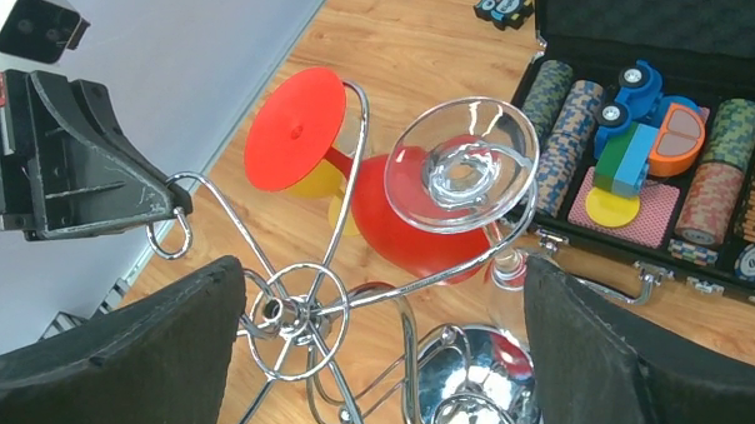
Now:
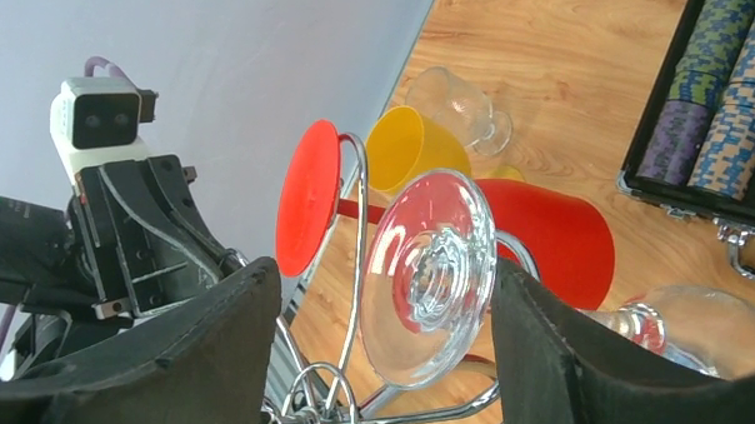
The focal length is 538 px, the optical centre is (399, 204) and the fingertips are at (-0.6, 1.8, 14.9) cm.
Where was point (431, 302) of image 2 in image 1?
[456, 187]
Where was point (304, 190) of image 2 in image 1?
[287, 121]
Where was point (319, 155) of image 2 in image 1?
[312, 93]
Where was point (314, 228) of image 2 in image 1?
[298, 158]
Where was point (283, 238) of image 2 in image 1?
[254, 166]
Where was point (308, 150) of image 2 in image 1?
[296, 87]
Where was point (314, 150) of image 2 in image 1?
[305, 88]
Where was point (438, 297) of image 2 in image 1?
[463, 185]
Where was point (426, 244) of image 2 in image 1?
[455, 147]
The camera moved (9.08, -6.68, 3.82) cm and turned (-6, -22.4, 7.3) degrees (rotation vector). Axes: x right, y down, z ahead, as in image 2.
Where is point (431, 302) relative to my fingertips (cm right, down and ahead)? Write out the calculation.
In image 1: (456, 187)
Lens distortion: small
Corrected for the turn = (456, 187) rotated by (6, 22.4, -7.3) degrees = (685, 101)
Disparity in x = 685 − 431 = 254 px
Pixels from centre = 685 − 399 = 286 px
Depth = (focal length × move right − pixels from centre × move ahead) ÷ disparity = (538 × 9.08 − 286 × 3.82) ÷ 254 = (4885.04 − 1092.52) ÷ 254 = 3792.52 ÷ 254 = 14.9 cm
Right of the camera = (x − centre x) × depth ÷ focal length = (431 − 399) × 14.9 ÷ 538 = 0.9 cm
Down from the camera = (y − centre y) × depth ÷ focal length = (302 − 204) × 14.9 ÷ 538 = 2.7 cm
From the fingertips = (right, down, depth) − fingertips = (0.9, 2.7, 14.9) − (-0.6, 1.8, 14.9) = (1.5, 0.9, 0.0) cm
Would the fingertips close on that exact spot? yes
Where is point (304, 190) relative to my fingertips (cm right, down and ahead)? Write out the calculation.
In image 1: (287, 121)
Lens distortion: small
Corrected for the turn = (287, 121) rotated by (6, 22.4, -7.3) degrees = (486, 64)
Disparity in x = 486 − 304 = 182 px
Pixels from centre = 486 − 399 = 87 px
Depth = (focal length × move right − pixels from centre × move ahead) ÷ disparity = (538 × 9.08 − 87 × 3.82) ÷ 182 = (4885.04 − 332.34) ÷ 182 = 4552.7 ÷ 182 = 25.0 cm
Right of the camera = (x − centre x) × depth ÷ focal length = (304 − 399) × 25.0 ÷ 538 = -4.4 cm
Down from the camera = (y − centre y) × depth ÷ focal length = (190 − 204) × 25.0 ÷ 538 = -0.7 cm
From the fingertips = (right, down, depth) − fingertips = (-4.4, -0.7, 25.0) − (-0.6, 1.8, 14.9) = (-3.8, -2.5, 10.1) cm
Would the fingertips close on that exact spot? no
